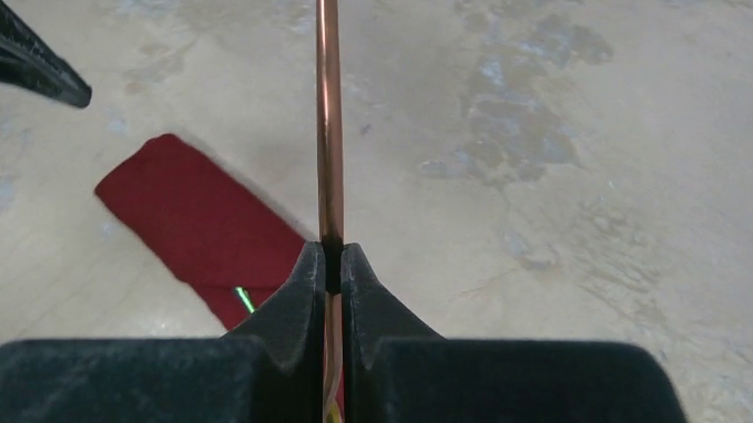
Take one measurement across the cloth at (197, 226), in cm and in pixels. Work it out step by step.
True size ≈ 8.4 cm
Edge pixels: (163, 261), (241, 184)
Apparent size = √((241 − 163)² + (261 − 184)²) = 110 px
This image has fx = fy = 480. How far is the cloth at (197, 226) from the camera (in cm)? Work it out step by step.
Depth = focal length × true size ÷ apparent size = 480 × 8.4 ÷ 110 = 36.7 cm
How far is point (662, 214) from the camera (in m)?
0.340
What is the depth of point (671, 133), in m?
0.346
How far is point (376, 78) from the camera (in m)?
0.386
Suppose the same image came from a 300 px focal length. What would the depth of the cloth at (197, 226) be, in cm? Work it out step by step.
Depth = focal length × true size ÷ apparent size = 300 × 8.4 ÷ 110 = 22.9 cm
